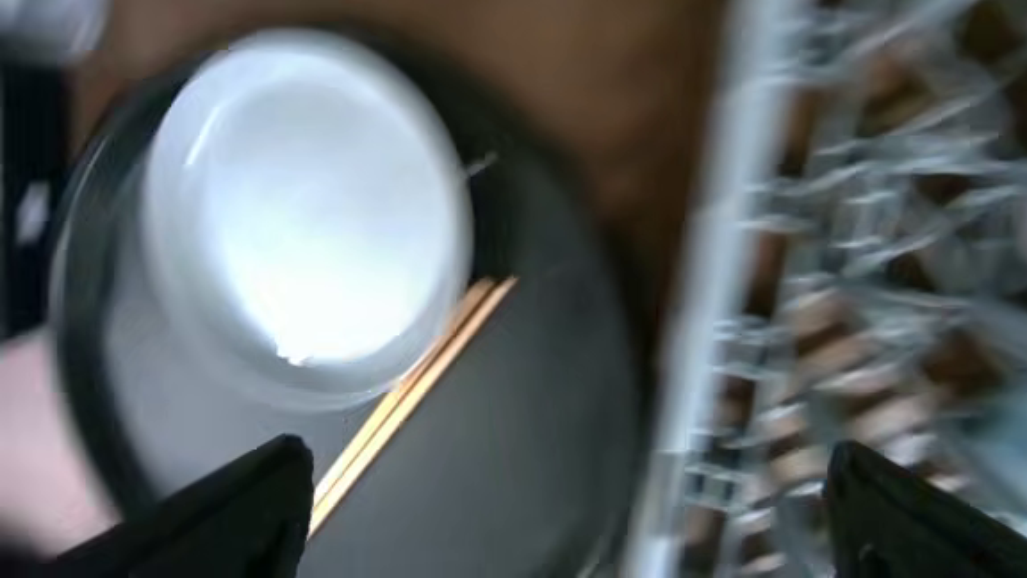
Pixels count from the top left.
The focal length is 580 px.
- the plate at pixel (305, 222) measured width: 18.9 centimetres.
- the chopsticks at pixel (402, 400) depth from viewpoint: 32.0 centimetres.
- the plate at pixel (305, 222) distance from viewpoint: 31.8 centimetres.
